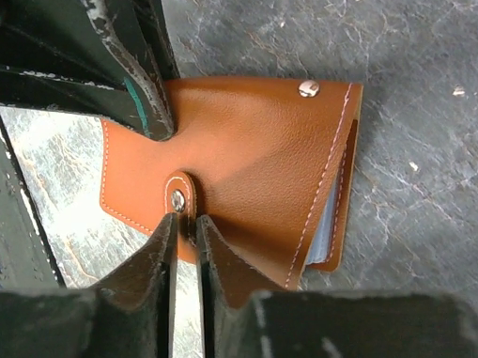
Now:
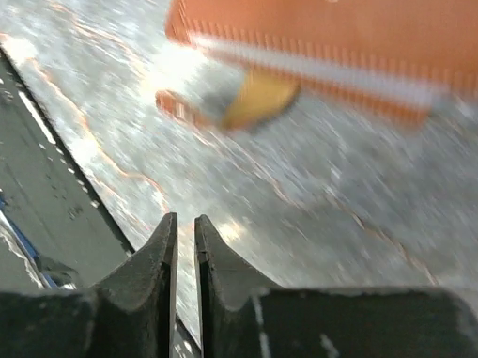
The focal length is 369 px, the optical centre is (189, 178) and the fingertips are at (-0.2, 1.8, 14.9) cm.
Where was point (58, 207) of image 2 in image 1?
[36, 286]
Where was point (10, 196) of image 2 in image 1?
[4, 267]
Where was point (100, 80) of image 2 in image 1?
[76, 196]
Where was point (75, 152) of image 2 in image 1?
[53, 246]
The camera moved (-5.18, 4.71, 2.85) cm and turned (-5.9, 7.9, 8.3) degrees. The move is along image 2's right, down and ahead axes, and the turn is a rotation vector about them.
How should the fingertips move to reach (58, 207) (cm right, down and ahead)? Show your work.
Same point in image 1: (36, 286)
Lens distortion: small
Without the rotation = (36, 286) rotated by (5.9, -7.9, -8.3) degrees = (-6, 277)
Disparity in y = 277 - 207 = 70 px
Pixels from centre = 277 - 178 = 99 px
Depth = (focal length * move down - pixels from centre * move ahead) / disparity = (369 * 4.71 - 99 * 2.85) / 70 = (1737.99 - 282.15) / 70 = 1455.84 / 70 = 20.8 cm
Right of the camera = (x - centre x) * depth / focal length = (58 - 189) * 20.8 / 369 = -7.4 cm
Down from the camera = (y - centre y) * depth / focal length = (207 - 178) * 20.8 / 369 = 1.6 cm
From the fingertips = (right, down, depth) - fingertips = (-7.4, 1.6, 20.8) - (-0.2, 1.8, 14.9) = (-7.2, -0.2, 5.9) cm
Would closing now pinch that exact spot? no
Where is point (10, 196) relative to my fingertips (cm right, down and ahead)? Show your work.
Same point in image 1: (4, 267)
Lens distortion: small
Without the rotation = (4, 267) rotated by (5.9, -7.9, -8.3) degrees = (-46, 264)
Disparity in y = 264 - 196 = 68 px
Pixels from centre = 264 - 178 = 86 px
Depth = (focal length * move down - pixels from centre * move ahead) / disparity = (369 * 4.71 - 86 * 2.85) / 68 = (1737.99 - 245.1) / 68 = 1492.89 / 68 = 22.0 cm
Right of the camera = (x - centre x) * depth / focal length = (10 - 189) * 22.0 / 369 = -10.7 cm
Down from the camera = (y - centre y) * depth / focal length = (196 - 178) * 22.0 / 369 = 1.1 cm
From the fingertips = (right, down, depth) - fingertips = (-10.7, 1.1, 22.0) - (-0.2, 1.8, 14.9) = (-10.5, -0.7, 7.1) cm
Would closing now pinch that exact spot? no
